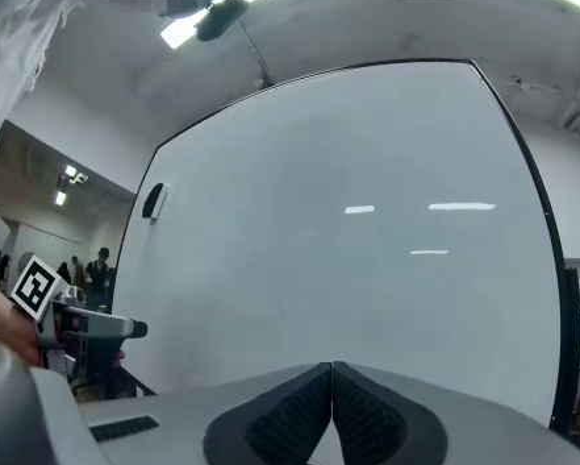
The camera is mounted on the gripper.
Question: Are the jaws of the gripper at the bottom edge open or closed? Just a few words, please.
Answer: Closed, or nearly so

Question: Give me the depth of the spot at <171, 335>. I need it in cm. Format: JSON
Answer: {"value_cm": 40.5}

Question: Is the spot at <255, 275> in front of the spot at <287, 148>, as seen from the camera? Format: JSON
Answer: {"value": true}

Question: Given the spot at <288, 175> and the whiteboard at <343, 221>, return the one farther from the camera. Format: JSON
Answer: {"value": "spot at <288, 175>"}

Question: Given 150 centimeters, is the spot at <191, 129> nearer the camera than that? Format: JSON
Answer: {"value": true}

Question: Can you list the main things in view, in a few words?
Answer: Whiteboard, eraser-like object, grippers, people, ceiling lights

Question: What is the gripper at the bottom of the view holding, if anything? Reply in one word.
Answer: Nothing

